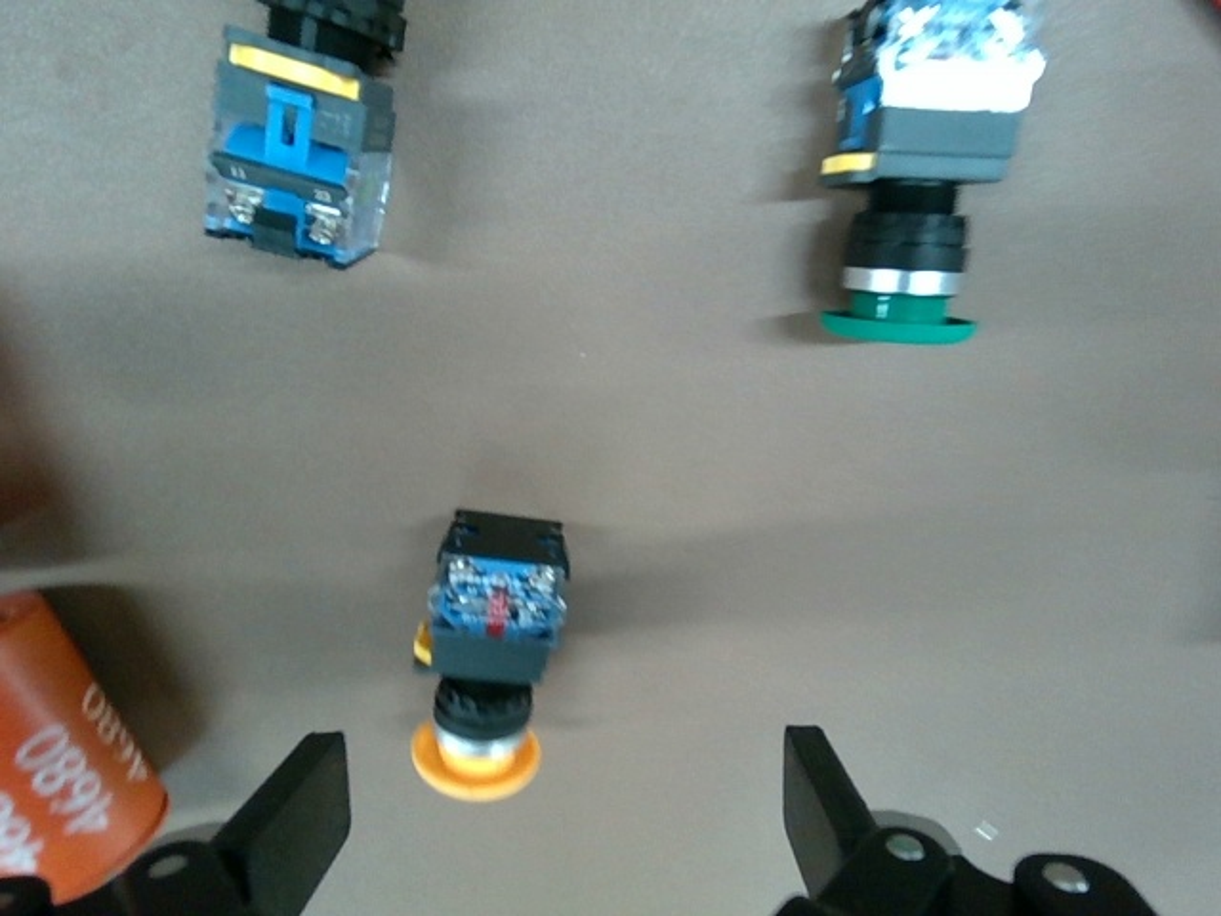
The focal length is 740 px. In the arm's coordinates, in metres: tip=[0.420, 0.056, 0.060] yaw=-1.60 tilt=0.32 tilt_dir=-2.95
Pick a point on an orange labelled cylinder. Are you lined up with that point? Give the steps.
Orange labelled cylinder: pixel (82, 796)
Where the gripper would land: (567, 631)
Error right in the image: about -0.137 m
Error up in the image: about -0.040 m
Image right, in the arm's axes = (cos(yaw), sin(yaw)) = (cos(-1.60), sin(-1.60)) = (-0.029, -1.000)
Image up, in the arm's axes = (-sin(yaw), cos(yaw)) = (1.000, -0.029)
Move = error right * image right + error up * image up = -0.137 * (-0.029, -1.000) + (-0.040) * (1.000, -0.029) = (-0.036, 0.138) m
New position = tip + move = (0.420, 0.056) + (-0.036, 0.138) = (0.384, 0.194) m
Length of the move = sqrt((-0.036)^2 + 0.138^2) = 0.143 m
Lined up (within 0.02 m)? 0.143 >= 0.02, so no
